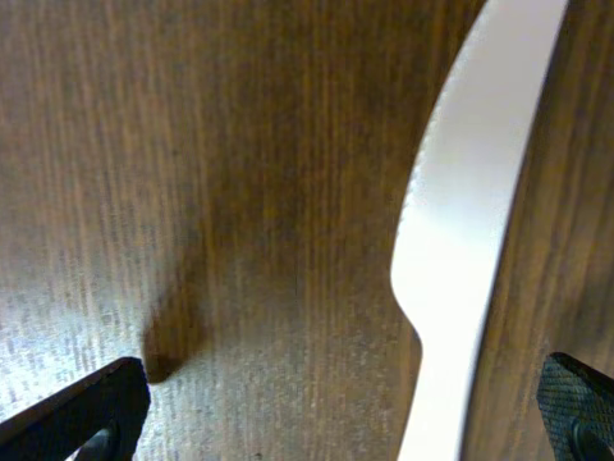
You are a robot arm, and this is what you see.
Range to the point at (x=28, y=310)? Report lengths in inches.
Answer: Estimated at 4.0 inches.
Does the point at (x=594, y=229) fall at a range of less than 6.2 inches from the camera? Write 1 for yes and 0 for no.
Answer: 1
Give me the depth of the point at (x=366, y=238). Report lengths in inches.
Answer: Around 3.6 inches.
For this image, determine the depth of the point at (x=491, y=370). Report lengths in inches.
Answer: The depth is 4.0 inches.
Does the gap between the lens and the point at (x=324, y=206) exceed 2 inches? Write 1 for yes and 0 for no.
Answer: 1
For this image, determine the depth of the point at (x=291, y=64). Report lengths in inches.
Answer: Looks like 3.2 inches.
Compute the depth of the point at (x=132, y=254) in camera coordinates. Report lengths in inches.
Answer: Depth: 3.8 inches.
